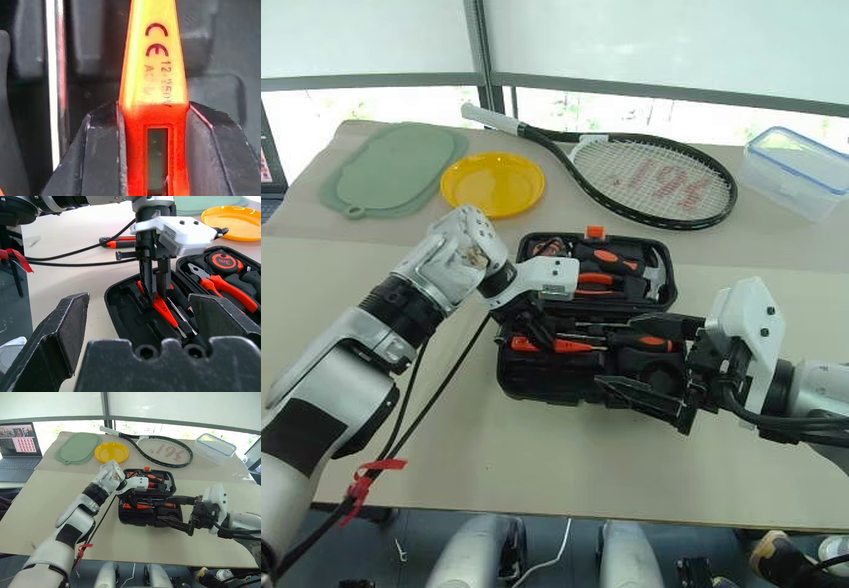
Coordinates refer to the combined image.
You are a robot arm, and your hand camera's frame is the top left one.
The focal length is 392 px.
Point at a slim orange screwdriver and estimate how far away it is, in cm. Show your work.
Pixel: (151, 103)
Edge pixels: (119, 89), (186, 88)
Apparent size = sqrt((186 - 119)^2 + (89 - 88)^2) = 67 px
Real size ≈ 1.6 cm
Distance = focal length * real size / apparent size = 392 * 1.6 / 67 = 9.4 cm
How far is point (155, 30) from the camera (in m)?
0.091
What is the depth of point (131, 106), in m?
0.090
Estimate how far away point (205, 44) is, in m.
0.106
